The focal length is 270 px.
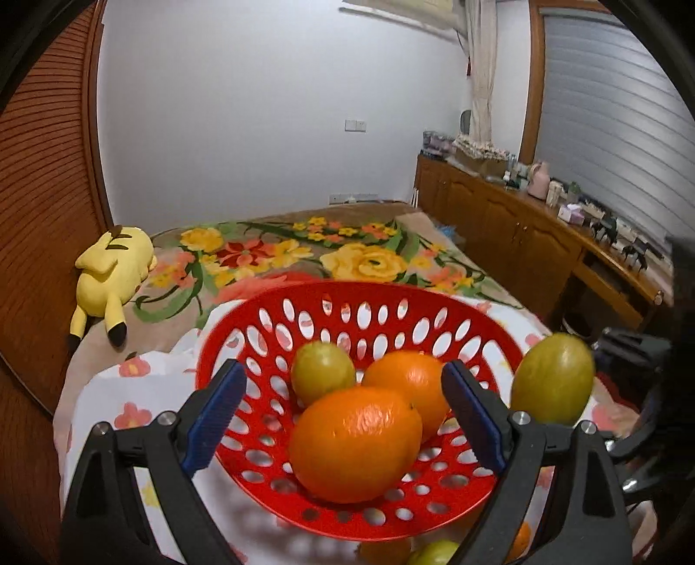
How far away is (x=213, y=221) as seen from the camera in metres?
1.828

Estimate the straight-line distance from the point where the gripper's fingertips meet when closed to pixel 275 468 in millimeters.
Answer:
106

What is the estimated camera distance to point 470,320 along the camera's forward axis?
237 mm

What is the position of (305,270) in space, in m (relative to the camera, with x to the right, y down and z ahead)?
(-0.138, -0.062, 0.936)

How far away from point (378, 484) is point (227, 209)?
204.4 cm

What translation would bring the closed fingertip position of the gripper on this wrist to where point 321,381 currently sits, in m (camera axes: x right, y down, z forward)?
(-0.019, 0.042, 0.080)

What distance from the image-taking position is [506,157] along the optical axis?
1396mm

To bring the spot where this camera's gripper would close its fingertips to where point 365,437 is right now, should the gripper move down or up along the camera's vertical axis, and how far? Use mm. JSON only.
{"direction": "down", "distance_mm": 47}

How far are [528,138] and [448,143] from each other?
62.7 cm

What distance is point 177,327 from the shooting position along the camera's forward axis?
65.6cm

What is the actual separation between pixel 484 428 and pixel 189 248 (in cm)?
115.8

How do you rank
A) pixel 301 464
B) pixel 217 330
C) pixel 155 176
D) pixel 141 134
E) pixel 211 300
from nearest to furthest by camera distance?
pixel 301 464 < pixel 217 330 < pixel 211 300 < pixel 141 134 < pixel 155 176

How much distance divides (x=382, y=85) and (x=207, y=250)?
1.706 metres

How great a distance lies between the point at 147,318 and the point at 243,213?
1.431 meters

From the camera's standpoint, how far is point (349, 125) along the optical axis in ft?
5.629

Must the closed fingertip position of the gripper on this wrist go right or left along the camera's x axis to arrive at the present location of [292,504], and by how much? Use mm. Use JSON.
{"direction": "left", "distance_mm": 30}

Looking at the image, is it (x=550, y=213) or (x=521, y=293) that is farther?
(x=521, y=293)

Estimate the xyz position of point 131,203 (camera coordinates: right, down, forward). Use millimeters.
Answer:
(-1618, -646, 1462)

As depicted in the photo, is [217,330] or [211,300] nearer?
[217,330]

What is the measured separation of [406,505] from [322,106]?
6.695ft

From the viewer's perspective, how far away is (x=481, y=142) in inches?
59.65

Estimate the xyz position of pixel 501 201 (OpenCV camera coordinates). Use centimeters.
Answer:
(93.7, -52.0, 133.8)

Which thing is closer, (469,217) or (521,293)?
(521,293)

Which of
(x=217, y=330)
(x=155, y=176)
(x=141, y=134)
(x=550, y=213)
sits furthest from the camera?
(x=155, y=176)

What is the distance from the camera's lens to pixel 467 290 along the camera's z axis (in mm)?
887

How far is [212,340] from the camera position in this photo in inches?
6.96

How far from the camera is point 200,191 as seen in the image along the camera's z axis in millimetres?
1650
